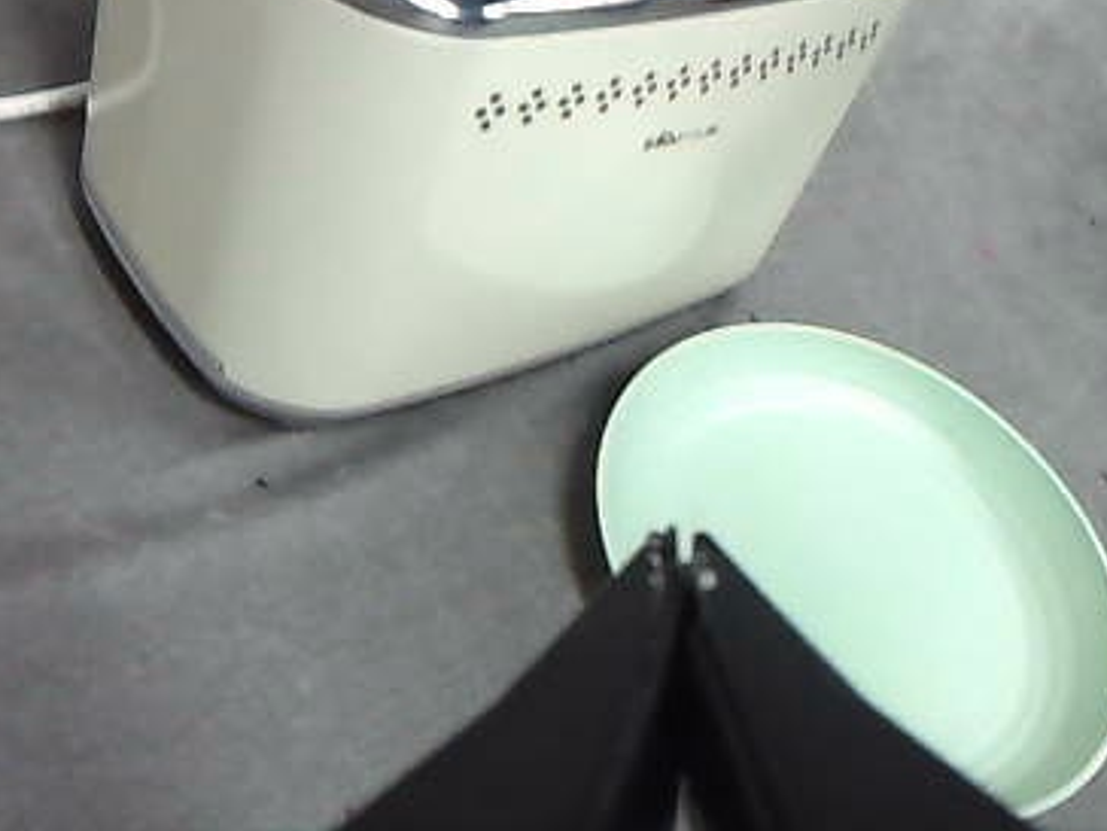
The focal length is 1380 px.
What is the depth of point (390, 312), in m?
0.412
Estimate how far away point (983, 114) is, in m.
0.765
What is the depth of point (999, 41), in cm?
83.6
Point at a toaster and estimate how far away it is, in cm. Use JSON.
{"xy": [409, 147], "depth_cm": 36.2}
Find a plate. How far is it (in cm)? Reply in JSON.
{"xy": [871, 494], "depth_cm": 51.7}
